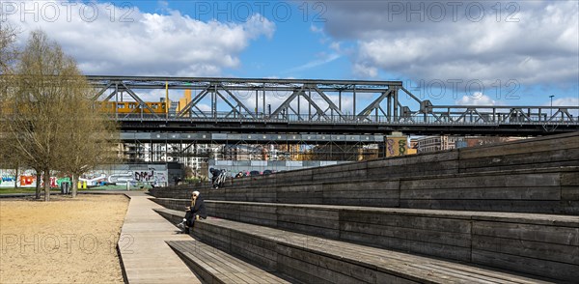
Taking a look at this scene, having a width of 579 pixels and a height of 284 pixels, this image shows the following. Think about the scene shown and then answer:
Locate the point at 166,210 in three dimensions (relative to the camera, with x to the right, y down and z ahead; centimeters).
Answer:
(-567, 314, 2444)

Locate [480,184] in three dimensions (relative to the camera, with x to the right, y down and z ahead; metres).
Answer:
(1.94, 0.43, 5.40)

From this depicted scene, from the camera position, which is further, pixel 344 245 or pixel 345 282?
pixel 344 245

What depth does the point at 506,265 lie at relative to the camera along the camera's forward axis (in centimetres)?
423

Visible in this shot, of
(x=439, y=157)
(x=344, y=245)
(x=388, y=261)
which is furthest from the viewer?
(x=439, y=157)

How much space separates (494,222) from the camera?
4.32m

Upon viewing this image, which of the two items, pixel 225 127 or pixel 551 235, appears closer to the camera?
pixel 551 235

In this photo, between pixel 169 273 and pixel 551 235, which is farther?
pixel 169 273

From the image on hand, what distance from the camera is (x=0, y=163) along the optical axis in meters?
38.9

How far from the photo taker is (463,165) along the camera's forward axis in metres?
7.01

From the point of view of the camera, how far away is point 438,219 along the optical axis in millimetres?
5016

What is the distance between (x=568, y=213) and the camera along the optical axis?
4.34 metres

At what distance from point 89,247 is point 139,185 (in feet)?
194

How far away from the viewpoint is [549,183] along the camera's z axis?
4539 mm

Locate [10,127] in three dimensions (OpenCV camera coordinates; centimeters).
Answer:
(-1845, -92, 3500)

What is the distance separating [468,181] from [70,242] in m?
12.2

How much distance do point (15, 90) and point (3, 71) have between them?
13638 millimetres

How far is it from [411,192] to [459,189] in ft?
3.31

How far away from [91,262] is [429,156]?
25.1 feet

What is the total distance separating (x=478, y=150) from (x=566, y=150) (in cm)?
145

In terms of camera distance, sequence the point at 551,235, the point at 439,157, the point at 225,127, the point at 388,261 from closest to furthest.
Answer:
1. the point at 551,235
2. the point at 388,261
3. the point at 439,157
4. the point at 225,127

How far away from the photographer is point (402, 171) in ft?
28.4

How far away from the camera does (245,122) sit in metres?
78.9
